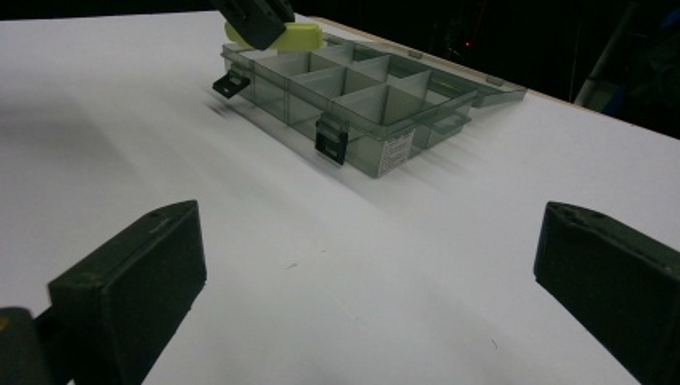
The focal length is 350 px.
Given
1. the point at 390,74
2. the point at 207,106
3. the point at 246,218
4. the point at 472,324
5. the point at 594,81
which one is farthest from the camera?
the point at 594,81

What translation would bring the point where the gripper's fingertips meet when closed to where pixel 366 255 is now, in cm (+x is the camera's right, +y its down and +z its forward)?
(0.5, 2.7, 7.2)

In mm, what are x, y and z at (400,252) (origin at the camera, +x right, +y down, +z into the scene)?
(33, 33, 189)

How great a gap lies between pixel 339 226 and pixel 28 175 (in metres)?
0.190

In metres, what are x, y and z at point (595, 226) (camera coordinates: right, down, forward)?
(0.055, 0.008, 0.074)

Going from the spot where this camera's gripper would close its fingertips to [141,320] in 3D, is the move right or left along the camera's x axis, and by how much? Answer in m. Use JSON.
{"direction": "left", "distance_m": 0.045}

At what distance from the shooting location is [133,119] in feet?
0.900

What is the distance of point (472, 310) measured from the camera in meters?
0.163

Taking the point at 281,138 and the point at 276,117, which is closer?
the point at 281,138

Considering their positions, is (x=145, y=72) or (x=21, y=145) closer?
(x=21, y=145)

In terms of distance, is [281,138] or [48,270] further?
[281,138]

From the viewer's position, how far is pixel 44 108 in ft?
0.901

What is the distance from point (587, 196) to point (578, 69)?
1.711 meters

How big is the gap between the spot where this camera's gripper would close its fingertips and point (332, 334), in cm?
6.5

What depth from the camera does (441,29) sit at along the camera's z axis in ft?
6.026

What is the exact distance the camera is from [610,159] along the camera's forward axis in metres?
0.302

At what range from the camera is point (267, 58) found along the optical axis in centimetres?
30.6

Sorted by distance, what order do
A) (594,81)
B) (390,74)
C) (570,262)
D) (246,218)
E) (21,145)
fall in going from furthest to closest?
1. (594,81)
2. (390,74)
3. (21,145)
4. (246,218)
5. (570,262)

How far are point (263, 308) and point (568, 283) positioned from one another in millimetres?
117

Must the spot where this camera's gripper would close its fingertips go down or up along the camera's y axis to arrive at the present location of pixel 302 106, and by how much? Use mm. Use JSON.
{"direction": "up", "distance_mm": 71}

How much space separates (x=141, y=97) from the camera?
308 mm

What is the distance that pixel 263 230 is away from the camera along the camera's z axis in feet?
0.630

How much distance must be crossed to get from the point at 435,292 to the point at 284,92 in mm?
187

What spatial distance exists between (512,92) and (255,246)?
34.1 centimetres

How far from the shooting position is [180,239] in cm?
7.6

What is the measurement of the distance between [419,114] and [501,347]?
15.1 cm

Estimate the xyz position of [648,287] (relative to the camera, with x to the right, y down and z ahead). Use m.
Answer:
(0.055, 0.017, 0.062)
